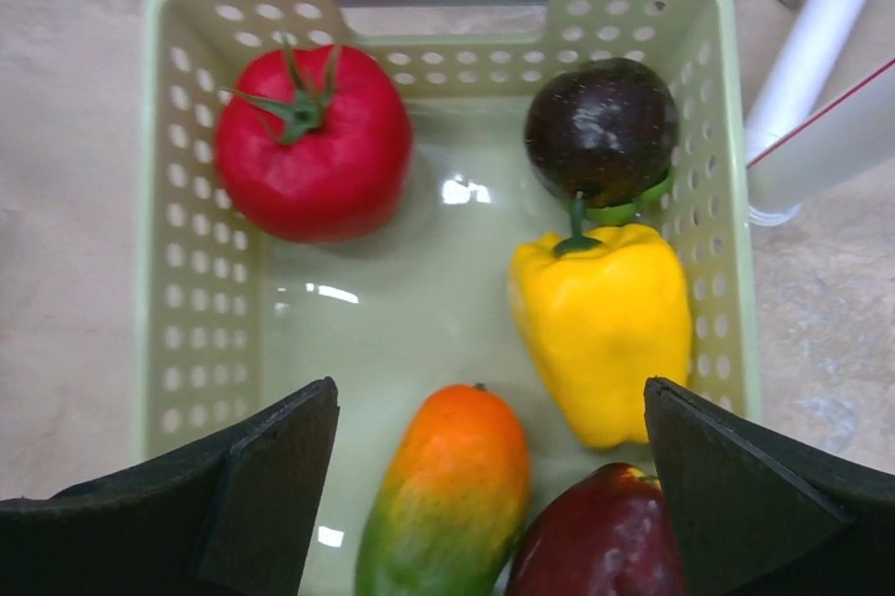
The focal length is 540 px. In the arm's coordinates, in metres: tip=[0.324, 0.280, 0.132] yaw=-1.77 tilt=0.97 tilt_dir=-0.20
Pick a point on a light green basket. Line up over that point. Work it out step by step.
Light green basket: pixel (376, 311)
Spot straight below the gripper: (492, 397)
Offset right in the image ≈ -0.056 m
Offset up in the image ≈ 0.041 m
Image right, in the arm's axes = (cos(yaw), sin(yaw)) = (cos(-1.77), sin(-1.77)) = (-0.198, -0.980)
Image up, in the arm's axes = (-sin(yaw), cos(yaw)) = (0.980, -0.198)
Move = offset right · image right + offset up · image up = -0.056 · (-0.198, -0.980) + 0.041 · (0.980, -0.198) = (0.051, 0.047) m
New position = tip + move = (0.324, 0.280) + (0.051, 0.047) = (0.375, 0.327) m
Distance to move = √(0.051² + 0.047²) = 0.069 m
Lined up before the move (within 0.02 m)? 0.069 ≥ 0.02, so no
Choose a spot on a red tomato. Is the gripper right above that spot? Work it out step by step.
Red tomato: pixel (317, 145)
Spot straight below the gripper: (492, 397)
Offset right in the image ≈ -0.064 m
Offset up in the image ≈ 0.092 m
Image right, in the arm's axes = (cos(yaw), sin(yaw)) = (cos(-1.77), sin(-1.77)) = (-0.198, -0.980)
Image up, in the arm's axes = (-sin(yaw), cos(yaw)) = (0.980, -0.198)
Move = offset right · image right + offset up · image up = -0.064 · (-0.198, -0.980) + 0.092 · (0.980, -0.198) = (0.103, 0.045) m
New position = tip + move = (0.324, 0.280) + (0.103, 0.045) = (0.427, 0.325) m
Distance to move = √(0.103² + 0.045²) = 0.112 m
Lined up (within 0.02 m)? 0.112 ≥ 0.02, so no
